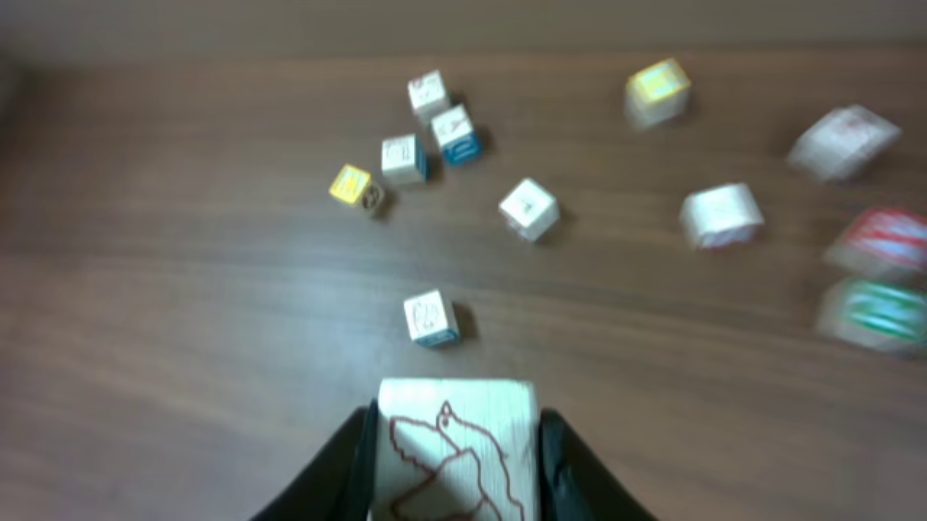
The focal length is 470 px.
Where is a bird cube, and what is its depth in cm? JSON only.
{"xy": [722, 219], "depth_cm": 30.5}
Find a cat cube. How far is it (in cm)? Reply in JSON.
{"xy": [529, 209], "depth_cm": 34.5}
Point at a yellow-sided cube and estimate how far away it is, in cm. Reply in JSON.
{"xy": [355, 190], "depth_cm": 39.7}
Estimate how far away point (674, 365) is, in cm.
31.0
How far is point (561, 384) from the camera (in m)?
0.326
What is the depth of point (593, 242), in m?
0.355
